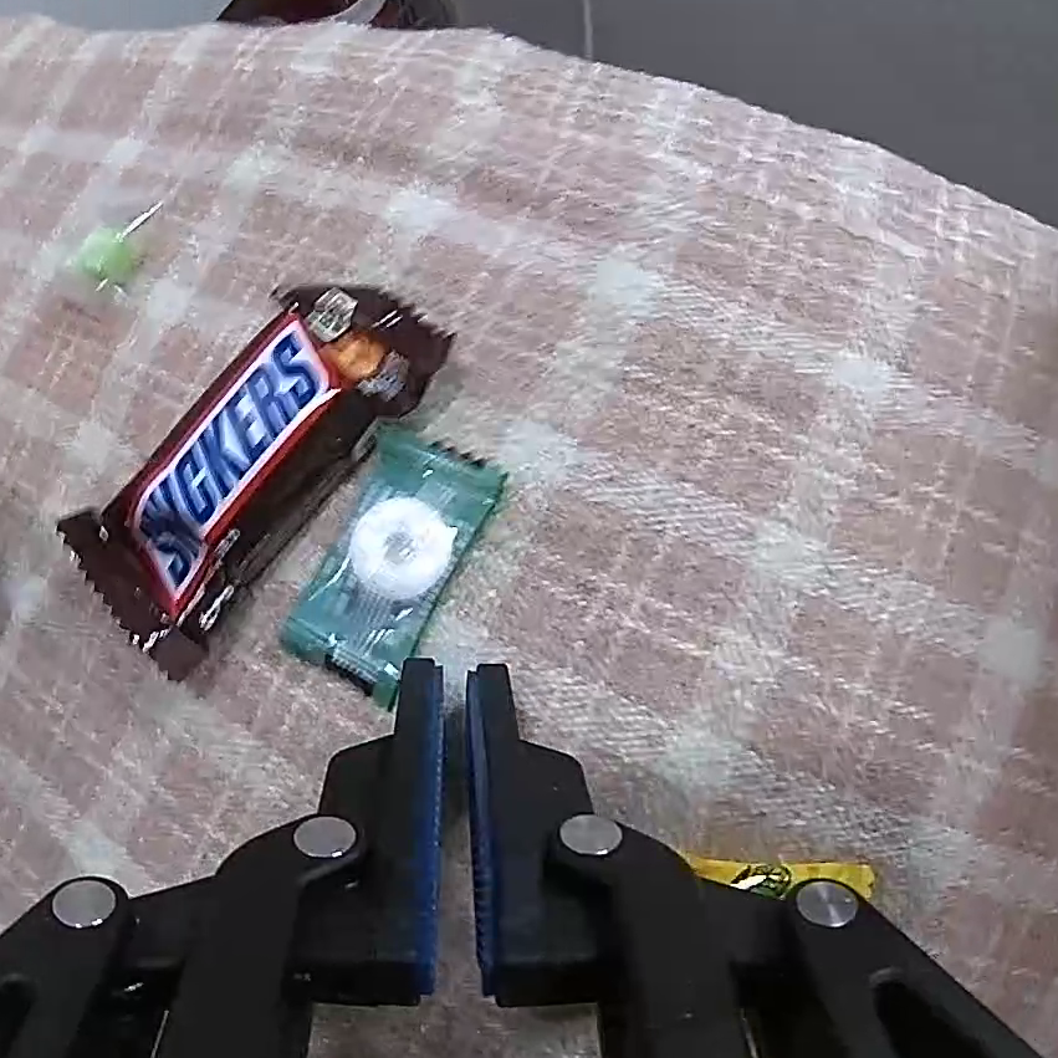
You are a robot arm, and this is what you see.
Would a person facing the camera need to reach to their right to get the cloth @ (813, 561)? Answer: no
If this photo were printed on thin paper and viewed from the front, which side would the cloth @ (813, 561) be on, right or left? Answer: right
